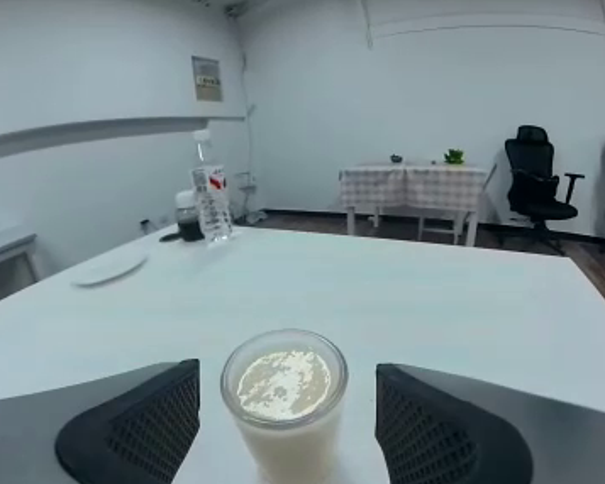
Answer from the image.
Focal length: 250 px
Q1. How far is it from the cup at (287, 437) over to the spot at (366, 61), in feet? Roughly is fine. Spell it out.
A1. Eleven feet.

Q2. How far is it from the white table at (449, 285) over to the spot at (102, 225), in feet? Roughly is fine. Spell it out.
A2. Nine feet.

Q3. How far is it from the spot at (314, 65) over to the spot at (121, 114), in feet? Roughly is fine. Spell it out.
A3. Seven feet.

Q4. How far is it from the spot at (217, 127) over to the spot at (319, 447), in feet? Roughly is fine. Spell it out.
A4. Eleven feet.

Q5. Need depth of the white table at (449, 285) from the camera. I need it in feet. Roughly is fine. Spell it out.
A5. One foot.

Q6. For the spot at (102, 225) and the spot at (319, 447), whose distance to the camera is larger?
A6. The spot at (102, 225).

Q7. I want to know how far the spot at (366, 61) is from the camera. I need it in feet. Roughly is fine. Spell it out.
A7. Eight feet.

